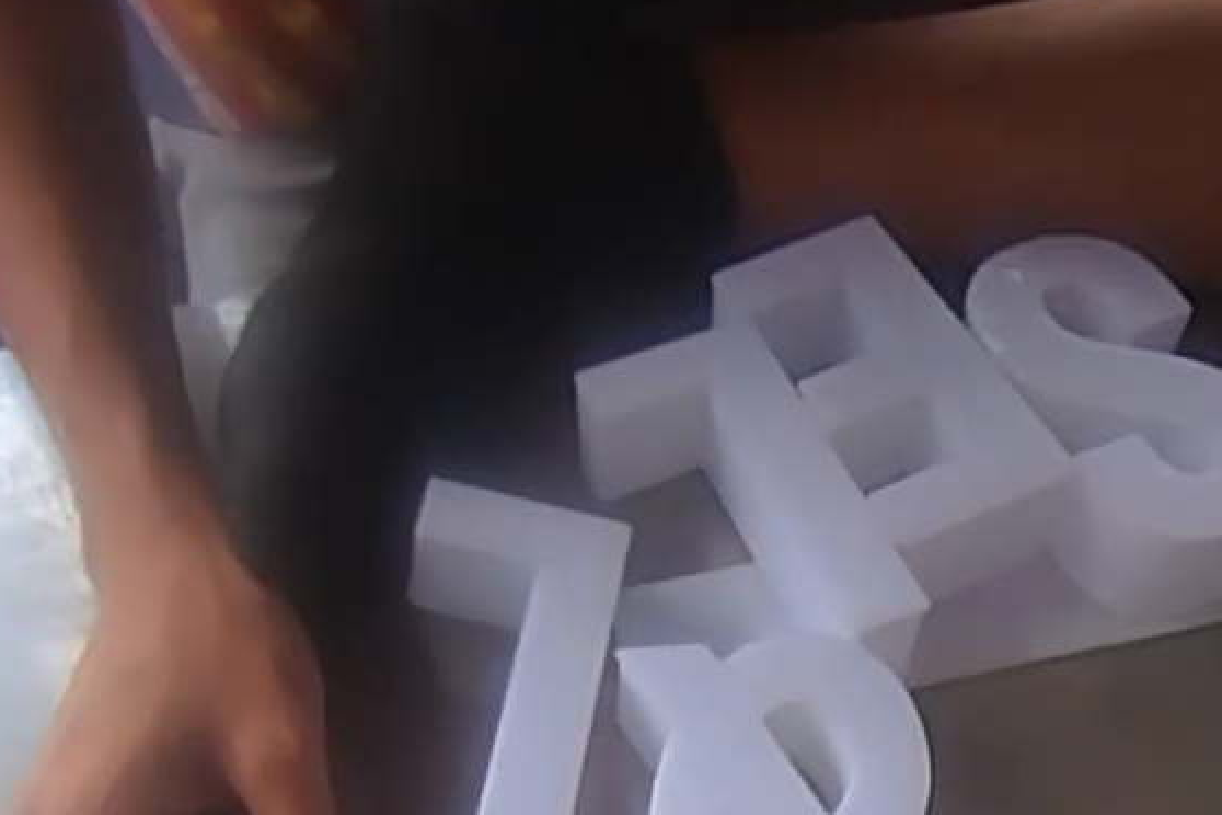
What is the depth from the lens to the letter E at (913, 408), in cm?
43.4
